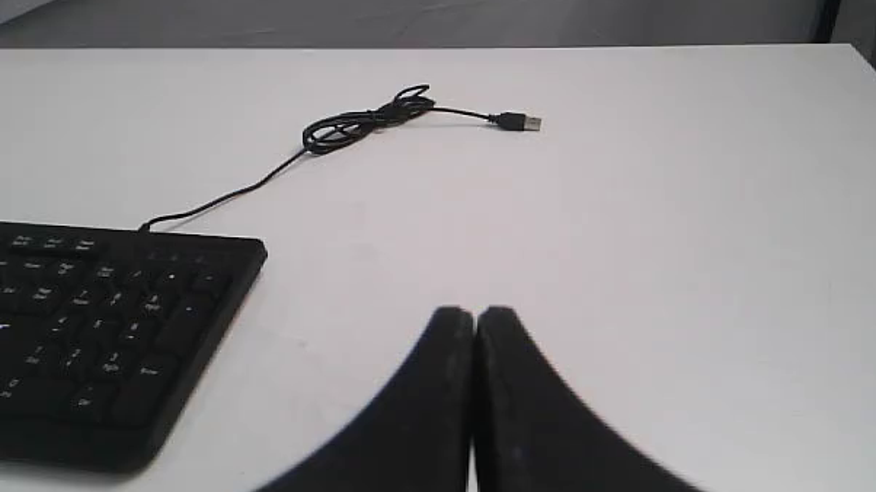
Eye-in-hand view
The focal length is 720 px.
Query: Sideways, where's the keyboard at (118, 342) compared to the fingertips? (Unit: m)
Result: 0.163 m left, more or less.
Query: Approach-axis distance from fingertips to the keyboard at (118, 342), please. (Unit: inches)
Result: About 7.8 in along the axis.
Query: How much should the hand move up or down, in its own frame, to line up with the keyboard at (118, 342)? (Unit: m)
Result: It's 0.111 m down.
